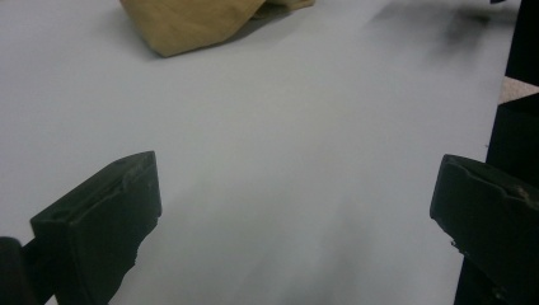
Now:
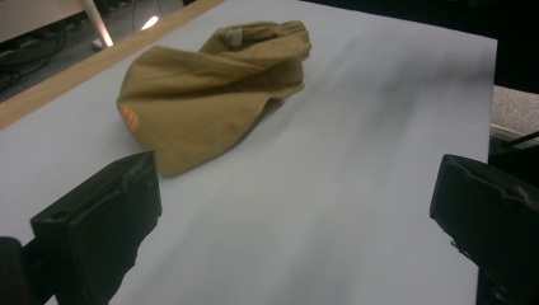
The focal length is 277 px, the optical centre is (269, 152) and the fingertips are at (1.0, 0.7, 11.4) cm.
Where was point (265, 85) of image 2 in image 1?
out of view
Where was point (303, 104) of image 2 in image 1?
[311, 15]
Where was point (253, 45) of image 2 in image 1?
out of view
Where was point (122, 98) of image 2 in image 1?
out of view
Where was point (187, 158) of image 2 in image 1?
[181, 35]
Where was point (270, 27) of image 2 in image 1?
out of view
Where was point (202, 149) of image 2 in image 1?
[199, 29]
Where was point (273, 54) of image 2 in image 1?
out of view
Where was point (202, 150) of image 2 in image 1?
[199, 30]
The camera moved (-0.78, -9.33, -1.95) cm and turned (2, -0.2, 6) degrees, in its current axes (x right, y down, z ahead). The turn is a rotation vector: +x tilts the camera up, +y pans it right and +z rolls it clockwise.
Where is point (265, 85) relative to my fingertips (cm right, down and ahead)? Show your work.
In image 1: out of view, so can't triangulate
Estimated depth ~ 33.1 cm
Right of the camera = (x - centre x) * depth / focal length = (265 - 269) * 33.1 / 277 = -0.5 cm
Down from the camera = (y - centre y) * depth / focal length = (85 - 152) * 33.1 / 277 = -8.0 cm
From the fingertips = (right, down, depth) - fingertips = (-0.5, -8.0, 33.1) - (1.0, 0.7, 11.4) = (-1.5, -8.7, 21.7) cm
Between the fingers? no
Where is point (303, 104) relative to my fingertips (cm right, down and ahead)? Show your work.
In image 1: (311, 15)
Lens distortion: small
With the camera's turn undone = (311, 15) rotated by (-2, 0.2, -6) degrees = (297, 23)
Parallax in y = 23 - 104 = -81 px
Pixels from centre = 23 - 152 = -129 px
Depth = (focal length * move down - pixels from centre * move ahead) / parallax = (277 * (-9.33) - (-129) * (-1.95)) / (-81) = (-2584.41 - 251.55) / (-81) = -2835.96 / (-81) = 35.0 cm
Right of the camera = (x - centre x) * depth / focal length = (303 - 269) * 35.0 / 277 = 4.3 cm
Down from the camera = (y - centre y) * depth / focal length = (104 - 152) * 35.0 / 277 = -6.1 cm
From the fingertips = (right, down, depth) - fingertips = (4.3, -6.1, 35.0) - (1.0, 0.7, 11.4) = (3.3, -6.8, 23.6) cm
Between the fingers? no
